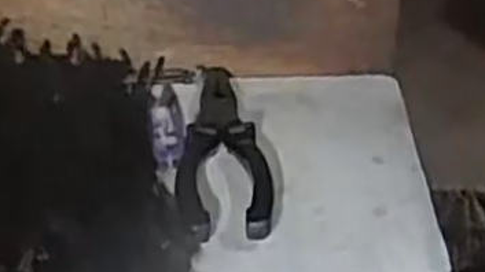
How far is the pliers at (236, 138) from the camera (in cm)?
56.0
